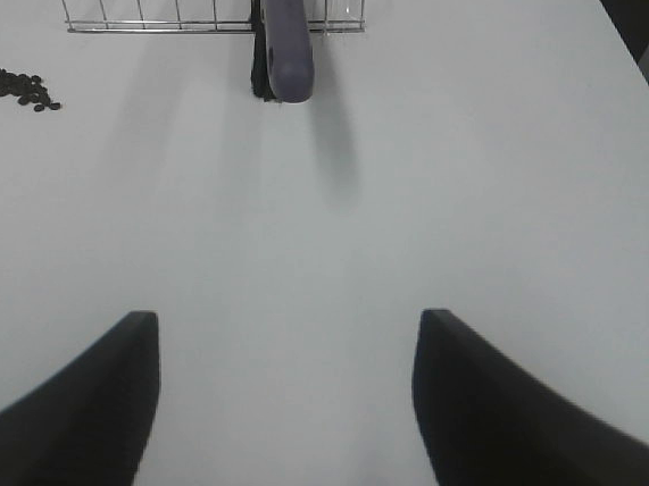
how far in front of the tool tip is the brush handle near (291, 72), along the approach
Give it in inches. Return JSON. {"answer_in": 10}
